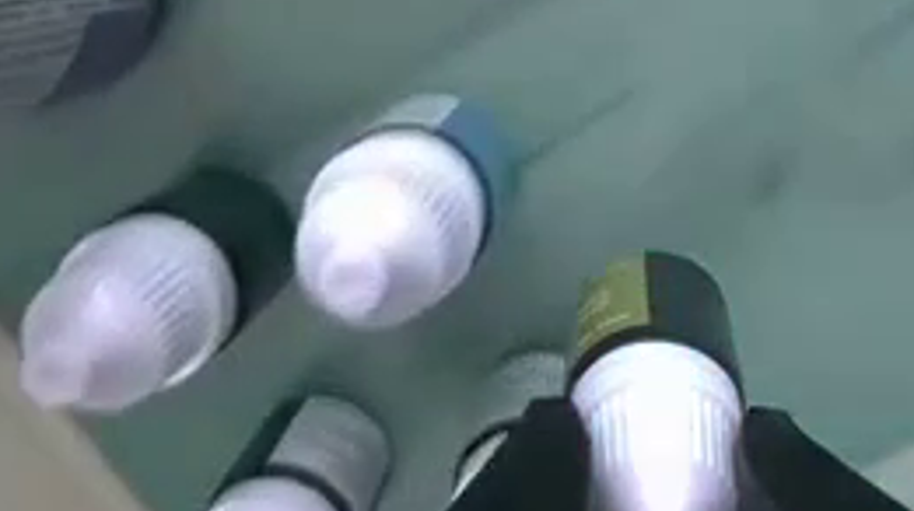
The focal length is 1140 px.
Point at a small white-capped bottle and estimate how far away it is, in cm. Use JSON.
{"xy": [169, 278], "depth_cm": 11.3}
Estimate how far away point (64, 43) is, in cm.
11.6
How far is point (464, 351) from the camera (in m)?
0.152
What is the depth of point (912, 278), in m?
0.147
